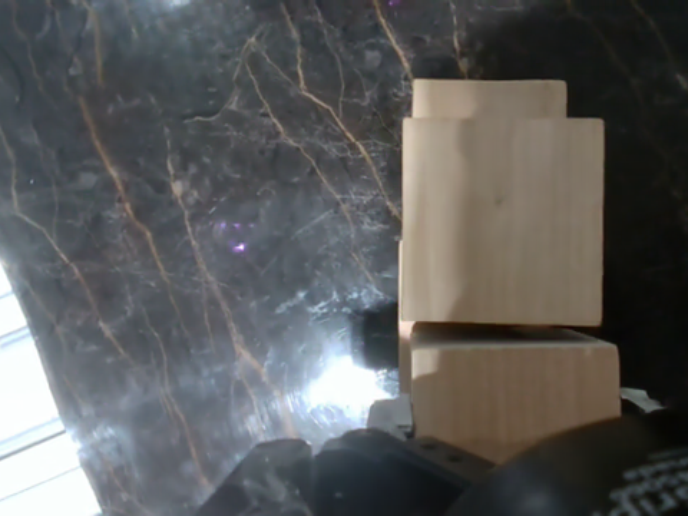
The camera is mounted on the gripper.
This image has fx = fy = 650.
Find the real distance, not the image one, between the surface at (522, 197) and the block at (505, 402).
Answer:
Best guess: 6.3 centimetres.
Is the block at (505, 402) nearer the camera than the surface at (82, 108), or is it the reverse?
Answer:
The block at (505, 402), I think.
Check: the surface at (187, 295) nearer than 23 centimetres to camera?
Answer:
No
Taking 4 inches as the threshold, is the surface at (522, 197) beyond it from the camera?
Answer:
Yes
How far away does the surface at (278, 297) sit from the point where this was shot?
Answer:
The depth is 30.8 centimetres.
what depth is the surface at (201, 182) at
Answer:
It's 31.4 centimetres away.
